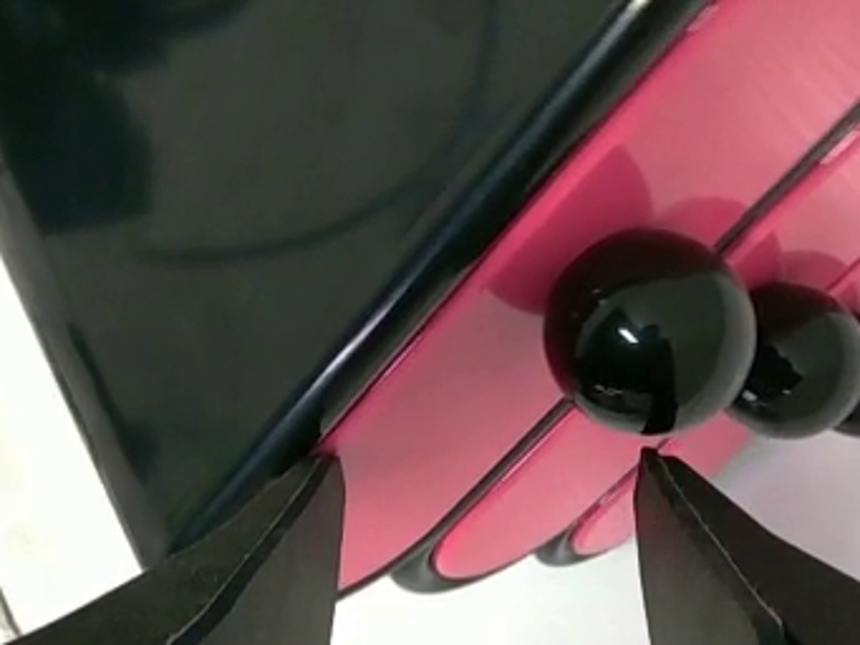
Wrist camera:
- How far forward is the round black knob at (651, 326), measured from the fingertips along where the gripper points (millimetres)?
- 6 mm
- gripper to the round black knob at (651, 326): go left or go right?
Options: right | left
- right
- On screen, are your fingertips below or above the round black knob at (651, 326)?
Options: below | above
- below
